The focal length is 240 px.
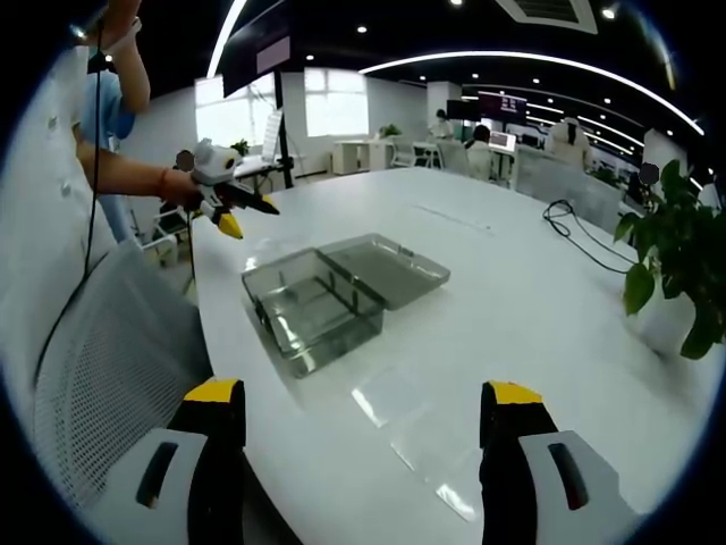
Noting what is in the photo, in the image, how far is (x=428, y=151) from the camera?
324.5 centimetres

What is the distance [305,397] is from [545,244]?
1.911ft

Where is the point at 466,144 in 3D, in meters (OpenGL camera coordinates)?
(0.966, 1.250, -1.858)

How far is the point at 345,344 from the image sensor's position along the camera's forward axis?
0.761 feet

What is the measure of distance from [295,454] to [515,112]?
9.952 feet

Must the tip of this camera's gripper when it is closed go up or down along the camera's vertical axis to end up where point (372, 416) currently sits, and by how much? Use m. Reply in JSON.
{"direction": "down", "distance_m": 0.059}

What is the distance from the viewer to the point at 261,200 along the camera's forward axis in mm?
425

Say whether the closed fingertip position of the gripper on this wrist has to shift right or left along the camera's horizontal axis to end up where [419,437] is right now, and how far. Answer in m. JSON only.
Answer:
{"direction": "right", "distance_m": 0.042}

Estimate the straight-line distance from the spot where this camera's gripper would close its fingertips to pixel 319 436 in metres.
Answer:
0.093

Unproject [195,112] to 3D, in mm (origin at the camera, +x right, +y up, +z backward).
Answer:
(-3179, 3119, -2876)

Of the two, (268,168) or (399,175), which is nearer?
(268,168)

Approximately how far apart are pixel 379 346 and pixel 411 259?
15.4cm

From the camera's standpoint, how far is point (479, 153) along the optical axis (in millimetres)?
1782

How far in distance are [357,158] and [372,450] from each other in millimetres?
5125

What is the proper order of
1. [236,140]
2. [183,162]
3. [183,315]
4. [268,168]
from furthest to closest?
[236,140], [183,162], [268,168], [183,315]

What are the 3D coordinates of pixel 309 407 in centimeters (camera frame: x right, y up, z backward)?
(-5.0, -11.7, -19.3)

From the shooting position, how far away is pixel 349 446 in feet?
0.529

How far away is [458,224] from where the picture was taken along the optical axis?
53.3 centimetres

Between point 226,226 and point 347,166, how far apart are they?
4768 millimetres

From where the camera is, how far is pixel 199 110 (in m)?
2.890

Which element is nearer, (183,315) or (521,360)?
(521,360)

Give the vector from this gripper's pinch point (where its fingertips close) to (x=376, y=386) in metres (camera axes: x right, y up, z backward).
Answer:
(0.007, -0.041, -0.086)

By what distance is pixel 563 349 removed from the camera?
21.7cm

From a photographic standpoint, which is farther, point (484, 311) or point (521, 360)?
point (484, 311)

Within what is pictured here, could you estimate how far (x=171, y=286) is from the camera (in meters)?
0.276

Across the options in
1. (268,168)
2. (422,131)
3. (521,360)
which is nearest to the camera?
(521,360)

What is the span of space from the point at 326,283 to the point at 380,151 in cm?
385.9
